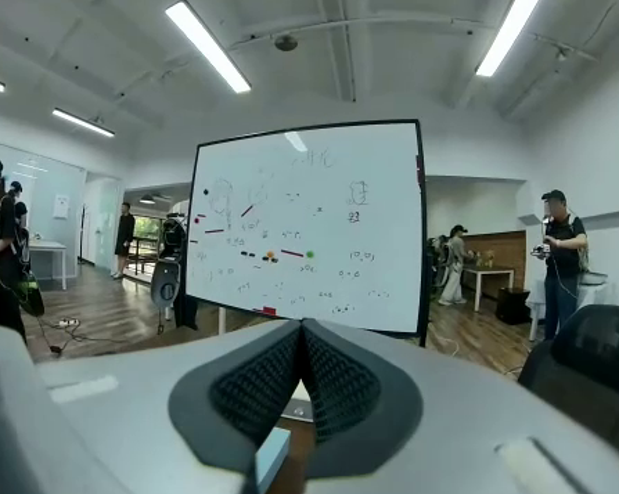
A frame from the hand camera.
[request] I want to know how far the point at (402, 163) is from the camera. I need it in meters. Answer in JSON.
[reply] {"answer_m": 0.787}
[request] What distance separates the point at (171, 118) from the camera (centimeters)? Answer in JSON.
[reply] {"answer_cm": 367.3}
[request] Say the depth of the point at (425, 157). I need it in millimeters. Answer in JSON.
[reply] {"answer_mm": 2693}
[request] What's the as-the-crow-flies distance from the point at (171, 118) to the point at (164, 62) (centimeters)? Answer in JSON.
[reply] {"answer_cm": 175.8}
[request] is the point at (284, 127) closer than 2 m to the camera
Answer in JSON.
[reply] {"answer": false}
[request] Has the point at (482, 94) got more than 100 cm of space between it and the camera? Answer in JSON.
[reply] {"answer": true}
